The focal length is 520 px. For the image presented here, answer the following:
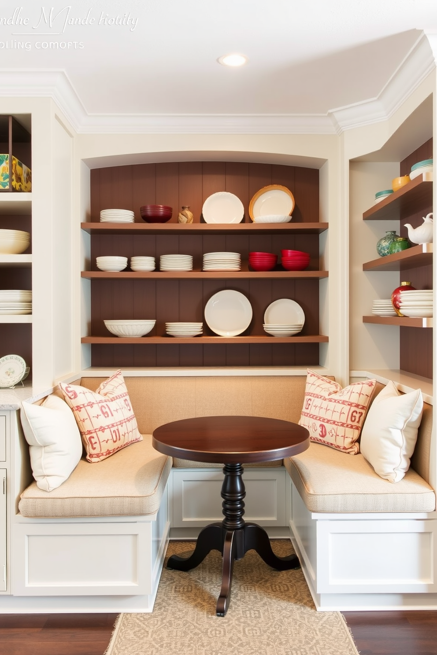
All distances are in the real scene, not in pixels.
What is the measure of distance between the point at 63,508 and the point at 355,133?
2.67 meters

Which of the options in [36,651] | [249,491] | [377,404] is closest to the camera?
[36,651]

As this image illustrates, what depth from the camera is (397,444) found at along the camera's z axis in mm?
2404

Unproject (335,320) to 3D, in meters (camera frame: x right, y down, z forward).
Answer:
(0.75, -0.05, 3.35)

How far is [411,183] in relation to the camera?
8.30 ft

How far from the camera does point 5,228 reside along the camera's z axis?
3.30 metres

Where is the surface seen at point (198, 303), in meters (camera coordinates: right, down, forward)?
(-0.14, -0.17, 3.63)

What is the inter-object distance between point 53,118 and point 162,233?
1.03 meters

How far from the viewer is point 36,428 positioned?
2.31m

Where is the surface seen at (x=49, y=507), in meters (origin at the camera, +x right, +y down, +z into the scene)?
(-0.74, 0.79, 2.28)

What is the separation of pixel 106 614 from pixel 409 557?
1.39m

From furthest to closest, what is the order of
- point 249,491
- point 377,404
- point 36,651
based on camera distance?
point 249,491 > point 377,404 > point 36,651

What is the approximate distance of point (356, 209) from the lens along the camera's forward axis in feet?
11.1

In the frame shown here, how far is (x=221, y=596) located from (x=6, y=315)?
1813mm

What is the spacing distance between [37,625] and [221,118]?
290 centimetres

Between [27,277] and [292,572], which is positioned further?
[27,277]

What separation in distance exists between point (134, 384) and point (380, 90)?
7.34 ft

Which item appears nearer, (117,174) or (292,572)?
(292,572)

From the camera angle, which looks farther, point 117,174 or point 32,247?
point 117,174

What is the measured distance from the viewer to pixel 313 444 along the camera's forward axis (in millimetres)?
2914

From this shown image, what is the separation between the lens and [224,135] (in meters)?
3.31

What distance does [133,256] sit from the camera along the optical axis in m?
3.53

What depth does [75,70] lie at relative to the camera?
263 centimetres
